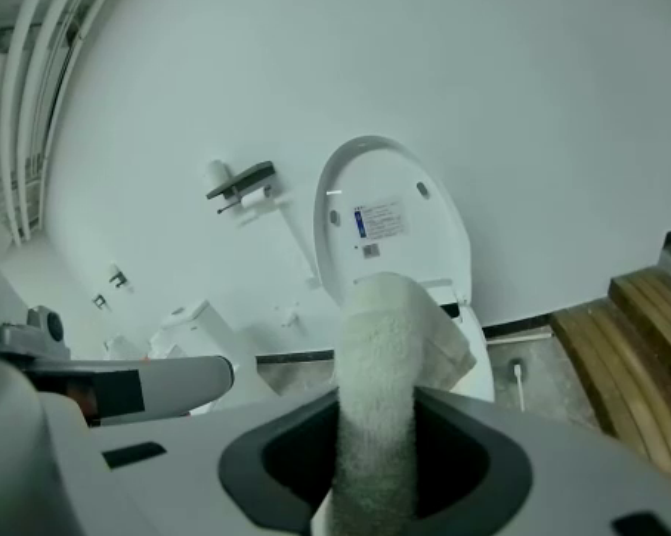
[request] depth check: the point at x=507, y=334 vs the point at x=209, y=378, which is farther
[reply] the point at x=507, y=334
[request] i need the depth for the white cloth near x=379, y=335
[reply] roughly 9.1 centimeters
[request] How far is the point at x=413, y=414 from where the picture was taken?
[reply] roughly 7.3 centimeters
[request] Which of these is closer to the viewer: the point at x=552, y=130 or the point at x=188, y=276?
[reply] the point at x=552, y=130
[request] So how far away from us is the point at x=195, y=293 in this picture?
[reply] roughly 135.9 centimeters
